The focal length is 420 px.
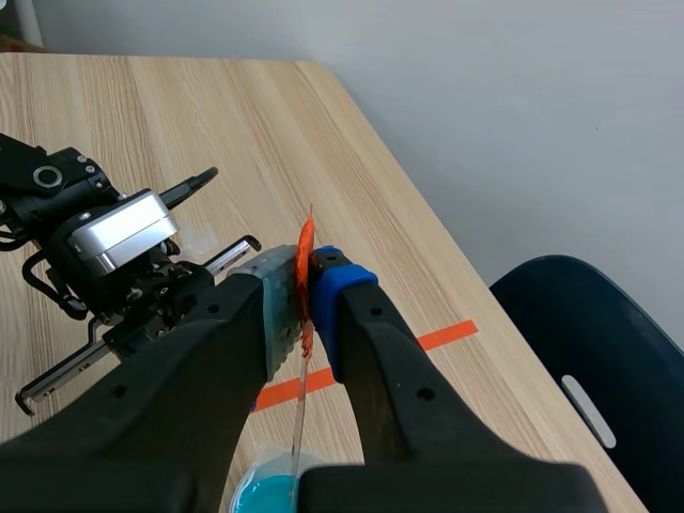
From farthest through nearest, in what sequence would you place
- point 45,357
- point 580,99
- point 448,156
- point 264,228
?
point 448,156 > point 580,99 > point 264,228 > point 45,357

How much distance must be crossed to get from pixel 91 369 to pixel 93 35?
85.1cm

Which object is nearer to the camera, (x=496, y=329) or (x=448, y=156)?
(x=496, y=329)

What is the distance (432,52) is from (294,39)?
0.936 feet

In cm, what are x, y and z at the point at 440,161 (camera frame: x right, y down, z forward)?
(22.7, -22.6, 102.2)

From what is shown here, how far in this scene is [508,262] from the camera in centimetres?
124.1

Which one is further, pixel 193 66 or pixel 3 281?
pixel 193 66

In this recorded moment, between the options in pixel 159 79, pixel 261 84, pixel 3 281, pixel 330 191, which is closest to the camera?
pixel 3 281

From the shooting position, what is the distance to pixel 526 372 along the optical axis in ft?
1.805

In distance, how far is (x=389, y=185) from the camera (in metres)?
0.709

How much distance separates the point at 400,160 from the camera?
1.039m

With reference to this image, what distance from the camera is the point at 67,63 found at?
0.676 meters

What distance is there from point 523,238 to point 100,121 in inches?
40.33

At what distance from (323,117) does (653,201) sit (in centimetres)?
81.8

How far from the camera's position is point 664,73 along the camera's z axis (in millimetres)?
778

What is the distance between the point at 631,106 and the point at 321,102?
2.052 feet

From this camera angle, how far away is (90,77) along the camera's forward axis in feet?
2.201

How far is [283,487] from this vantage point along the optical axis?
37.9 cm

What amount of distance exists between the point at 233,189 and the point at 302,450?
0.369 meters

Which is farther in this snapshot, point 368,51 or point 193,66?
point 368,51

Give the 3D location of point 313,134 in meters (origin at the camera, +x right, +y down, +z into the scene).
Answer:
(-0.061, -0.213, 0.739)

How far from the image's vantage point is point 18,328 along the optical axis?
1.360ft

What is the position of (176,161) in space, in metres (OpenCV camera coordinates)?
(-0.252, -0.136, 0.612)
